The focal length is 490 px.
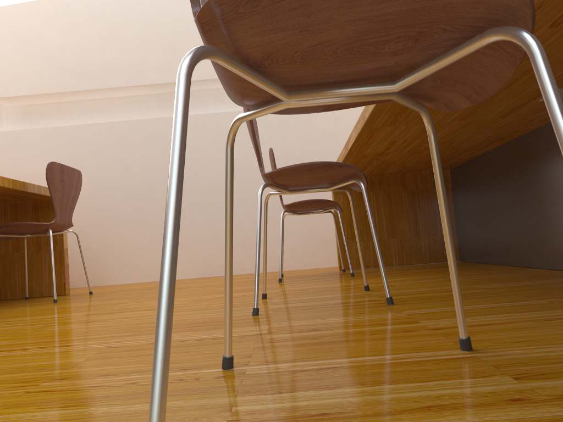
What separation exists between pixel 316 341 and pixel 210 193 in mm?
2785

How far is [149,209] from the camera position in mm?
3587

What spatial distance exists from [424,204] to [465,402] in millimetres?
2561

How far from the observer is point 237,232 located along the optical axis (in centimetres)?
356

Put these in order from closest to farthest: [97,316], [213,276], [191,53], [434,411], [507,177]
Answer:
[191,53] < [434,411] < [97,316] < [507,177] < [213,276]

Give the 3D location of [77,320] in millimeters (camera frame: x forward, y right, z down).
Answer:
(1515, -635, 341)

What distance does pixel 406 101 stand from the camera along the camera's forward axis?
601mm

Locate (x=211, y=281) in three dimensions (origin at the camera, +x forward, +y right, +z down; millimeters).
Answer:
(2960, -422, 429)

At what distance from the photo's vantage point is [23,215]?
2.83 metres

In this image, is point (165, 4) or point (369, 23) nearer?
point (369, 23)

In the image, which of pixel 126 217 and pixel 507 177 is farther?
pixel 126 217

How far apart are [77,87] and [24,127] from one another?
24.1 inches

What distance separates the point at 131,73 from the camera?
3.66 meters

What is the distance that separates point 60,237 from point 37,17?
6.37ft

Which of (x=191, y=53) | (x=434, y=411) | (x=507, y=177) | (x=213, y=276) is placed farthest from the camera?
(x=213, y=276)

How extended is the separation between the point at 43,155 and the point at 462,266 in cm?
301

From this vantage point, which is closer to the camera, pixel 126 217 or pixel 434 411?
pixel 434 411

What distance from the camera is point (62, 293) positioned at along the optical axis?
279 cm

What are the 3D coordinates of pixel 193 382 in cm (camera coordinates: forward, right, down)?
(68, -12, 24)

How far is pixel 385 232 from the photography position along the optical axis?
2958mm

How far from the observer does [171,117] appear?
363 centimetres

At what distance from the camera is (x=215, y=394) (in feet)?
1.99

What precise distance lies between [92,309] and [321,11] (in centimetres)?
171
